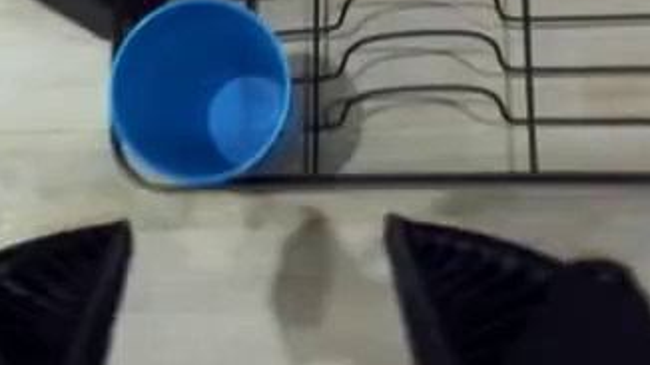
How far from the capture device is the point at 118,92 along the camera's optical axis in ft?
0.999

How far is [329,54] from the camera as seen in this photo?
412mm

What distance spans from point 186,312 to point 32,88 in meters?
0.165

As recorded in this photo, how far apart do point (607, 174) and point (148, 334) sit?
0.842 feet

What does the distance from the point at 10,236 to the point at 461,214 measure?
25.7 centimetres

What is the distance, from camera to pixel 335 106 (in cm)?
40.8

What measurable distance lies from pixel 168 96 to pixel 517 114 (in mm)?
185

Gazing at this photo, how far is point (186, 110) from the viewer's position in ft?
1.198

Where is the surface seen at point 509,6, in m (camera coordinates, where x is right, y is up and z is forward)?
(0.099, 0.096, 0.408)

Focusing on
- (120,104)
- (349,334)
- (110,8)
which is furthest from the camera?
(349,334)

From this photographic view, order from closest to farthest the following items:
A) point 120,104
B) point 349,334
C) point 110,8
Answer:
point 120,104 < point 110,8 < point 349,334

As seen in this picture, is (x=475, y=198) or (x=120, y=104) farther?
(x=475, y=198)

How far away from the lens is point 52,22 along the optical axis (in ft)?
1.414

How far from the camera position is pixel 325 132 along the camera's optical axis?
40.7 centimetres

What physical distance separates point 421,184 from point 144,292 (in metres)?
0.164

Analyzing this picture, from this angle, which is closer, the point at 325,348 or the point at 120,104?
the point at 120,104

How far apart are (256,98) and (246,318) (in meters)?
0.119

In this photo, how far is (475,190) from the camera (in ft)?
1.302

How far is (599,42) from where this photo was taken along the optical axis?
1.316ft

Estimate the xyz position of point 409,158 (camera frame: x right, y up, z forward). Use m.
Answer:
(0.045, 0.013, 0.402)

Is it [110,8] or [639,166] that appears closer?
[110,8]

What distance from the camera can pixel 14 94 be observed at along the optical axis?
1.400ft

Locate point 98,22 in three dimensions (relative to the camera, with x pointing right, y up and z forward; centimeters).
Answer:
(-11.4, 8.1, 35.7)
